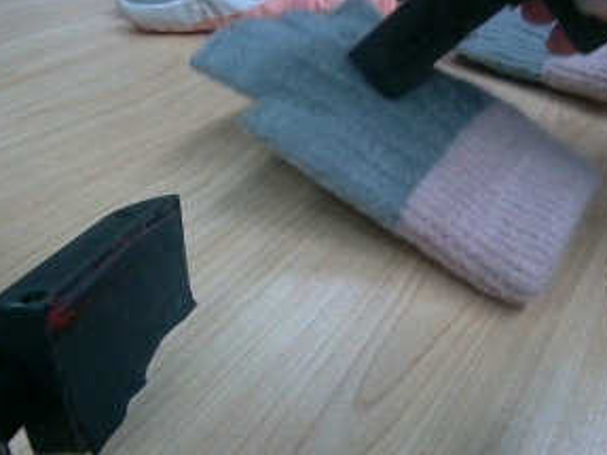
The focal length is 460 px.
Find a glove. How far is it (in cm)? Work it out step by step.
Position in the image: (434, 157)
Edges: (243, 21), (561, 249)
Size in the image = √((561 − 243)² + (249 − 21)²) = 391 px
Physical size ≈ 15.1 cm
Depth = focal length × physical size / size in the image = 460 × 15.1 / 391 = 17.8 cm
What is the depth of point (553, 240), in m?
0.16
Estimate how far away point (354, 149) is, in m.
0.17
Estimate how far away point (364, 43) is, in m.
0.17
